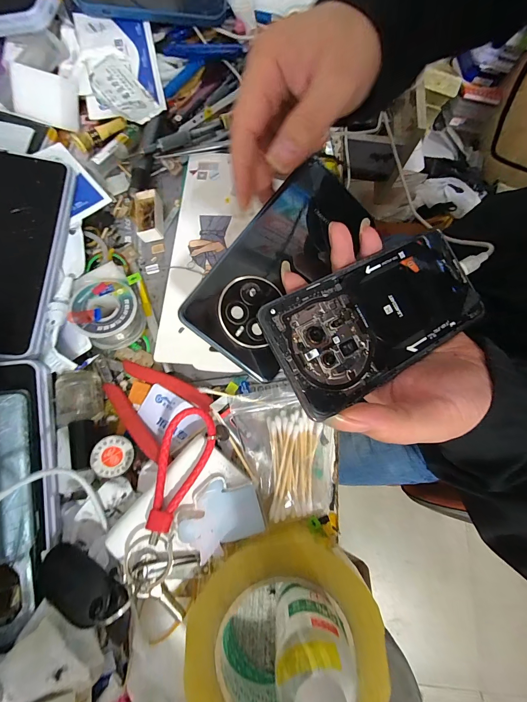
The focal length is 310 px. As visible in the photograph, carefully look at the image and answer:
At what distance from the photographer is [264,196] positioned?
227mm

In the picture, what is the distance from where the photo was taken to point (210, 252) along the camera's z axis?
29.4cm

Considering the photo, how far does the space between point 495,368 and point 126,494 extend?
0.28m

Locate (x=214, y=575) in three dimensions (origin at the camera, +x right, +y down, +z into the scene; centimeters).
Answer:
(-3.2, 14.8, 20.1)

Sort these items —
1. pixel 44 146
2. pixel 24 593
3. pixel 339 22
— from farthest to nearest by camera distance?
pixel 44 146 > pixel 24 593 > pixel 339 22

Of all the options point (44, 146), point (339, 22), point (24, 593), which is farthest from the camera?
point (44, 146)

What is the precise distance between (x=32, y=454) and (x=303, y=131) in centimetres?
28.3

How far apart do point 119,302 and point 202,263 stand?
83 millimetres

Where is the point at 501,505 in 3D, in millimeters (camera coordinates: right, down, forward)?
(151, 98, 194)

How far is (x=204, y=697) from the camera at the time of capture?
18.4 centimetres

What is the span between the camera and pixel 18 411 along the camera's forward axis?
0.22 m

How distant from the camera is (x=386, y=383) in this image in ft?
0.63

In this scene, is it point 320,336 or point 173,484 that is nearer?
point 320,336

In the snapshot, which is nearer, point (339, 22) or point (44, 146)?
point (339, 22)

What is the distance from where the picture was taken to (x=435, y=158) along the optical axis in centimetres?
88.7

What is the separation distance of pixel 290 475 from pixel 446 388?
0.13m

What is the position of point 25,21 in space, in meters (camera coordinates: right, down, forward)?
(-0.243, -0.337, 0.313)

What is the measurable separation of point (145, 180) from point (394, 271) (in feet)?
0.91

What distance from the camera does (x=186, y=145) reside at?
0.33 meters

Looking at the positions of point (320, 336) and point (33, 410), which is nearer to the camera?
point (320, 336)

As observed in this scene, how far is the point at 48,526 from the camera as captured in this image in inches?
8.84

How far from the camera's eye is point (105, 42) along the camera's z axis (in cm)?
33.7

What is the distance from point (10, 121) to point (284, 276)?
0.34 m
